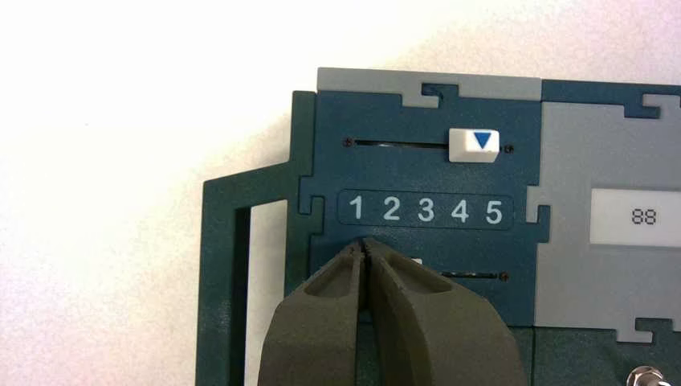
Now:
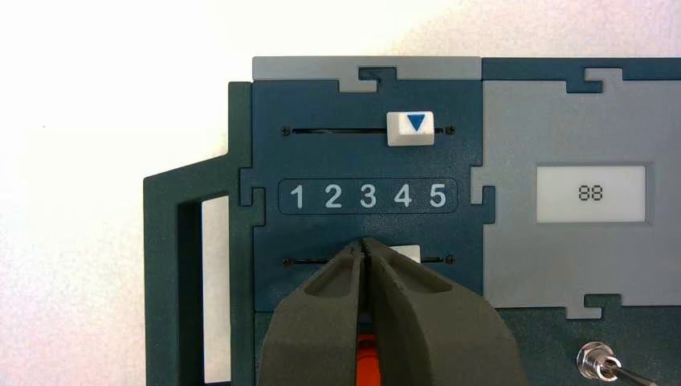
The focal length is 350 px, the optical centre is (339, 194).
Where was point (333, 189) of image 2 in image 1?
[392, 201]
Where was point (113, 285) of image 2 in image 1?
[145, 284]
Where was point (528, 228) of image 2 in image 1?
[580, 249]
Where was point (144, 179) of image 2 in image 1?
[205, 183]
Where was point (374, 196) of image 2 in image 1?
[432, 210]
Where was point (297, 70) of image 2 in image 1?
[361, 82]
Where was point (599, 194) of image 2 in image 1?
[652, 218]
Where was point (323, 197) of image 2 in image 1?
[381, 209]
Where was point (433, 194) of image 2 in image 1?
[489, 210]
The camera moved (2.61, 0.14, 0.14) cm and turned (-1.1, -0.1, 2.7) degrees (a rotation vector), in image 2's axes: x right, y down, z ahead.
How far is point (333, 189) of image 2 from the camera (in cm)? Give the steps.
Match in image 1: (392, 201)
Lens distortion: small
Corrected for the turn = (392, 201) rotated by (1.1, 0.1, -2.7) degrees = (393, 192)
Shift in x = 393 - 333 = 60 px
Pixels from centre = 393 - 339 = 54 px
Depth = (focal length × move right - pixels from centre × move ahead) / shift = (350 × 2.61 - 54 × 0.14) / 60 = (913.5 - 7.56) / 60 = 905.94 / 60 = 15.1 cm
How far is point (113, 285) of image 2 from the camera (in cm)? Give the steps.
Match in image 1: (145, 284)
Lens distortion: small
Corrected for the turn = (145, 284) rotated by (1.1, 0.1, -2.7) degrees = (151, 286)
Shift in x = 151 - 113 = 38 px
Pixels from centre = 151 - 339 = -188 px
Depth = (focal length × move right - pixels from centre × move ahead) / shift = (350 × 2.61 - (-188) × 0.14) / 38 = (913.5 - (-26.32)) / 38 = 939.82 / 38 = 24.7 cm
